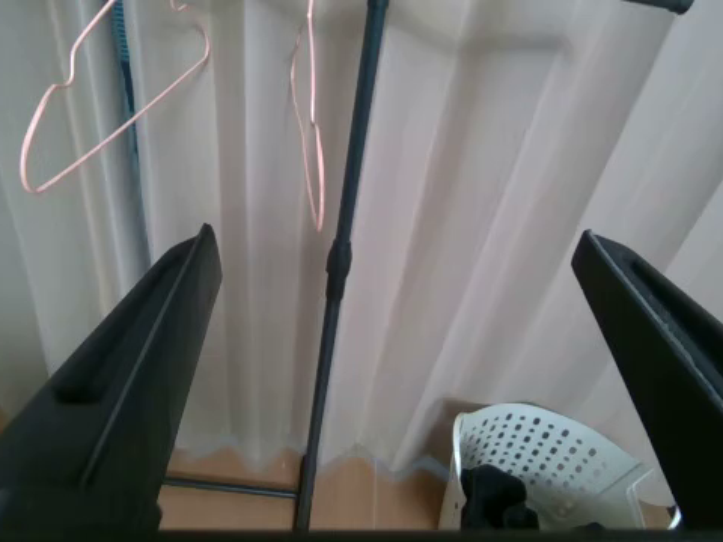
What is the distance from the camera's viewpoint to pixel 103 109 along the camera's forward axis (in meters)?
0.73

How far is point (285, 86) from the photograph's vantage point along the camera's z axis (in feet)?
2.38

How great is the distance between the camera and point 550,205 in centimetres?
82.3

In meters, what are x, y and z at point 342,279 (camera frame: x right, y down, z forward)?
(-0.026, 0.011, 0.678)

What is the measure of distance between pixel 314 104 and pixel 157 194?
0.982ft

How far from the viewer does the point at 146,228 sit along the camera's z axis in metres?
0.84

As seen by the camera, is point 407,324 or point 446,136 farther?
point 407,324

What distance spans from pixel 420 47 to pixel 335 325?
16.39 inches

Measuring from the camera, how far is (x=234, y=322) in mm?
1014

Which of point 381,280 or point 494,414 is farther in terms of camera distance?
point 494,414

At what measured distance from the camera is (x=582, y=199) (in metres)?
0.80

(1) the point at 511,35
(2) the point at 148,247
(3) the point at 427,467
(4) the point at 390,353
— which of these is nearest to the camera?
(1) the point at 511,35

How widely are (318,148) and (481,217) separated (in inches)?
11.58

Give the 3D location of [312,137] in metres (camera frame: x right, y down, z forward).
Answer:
(-0.081, -0.222, 0.814)

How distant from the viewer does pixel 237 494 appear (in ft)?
3.99

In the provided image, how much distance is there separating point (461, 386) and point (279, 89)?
0.77 meters

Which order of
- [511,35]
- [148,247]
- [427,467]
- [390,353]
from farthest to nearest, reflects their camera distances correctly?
[427,467] > [390,353] > [148,247] > [511,35]

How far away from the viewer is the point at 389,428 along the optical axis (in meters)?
1.24

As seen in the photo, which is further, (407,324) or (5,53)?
(407,324)

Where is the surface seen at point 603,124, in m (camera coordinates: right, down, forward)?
(0.359, -0.218, 0.722)

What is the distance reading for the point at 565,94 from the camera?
0.70 metres

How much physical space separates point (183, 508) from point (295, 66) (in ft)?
3.40

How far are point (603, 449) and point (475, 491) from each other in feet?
1.33
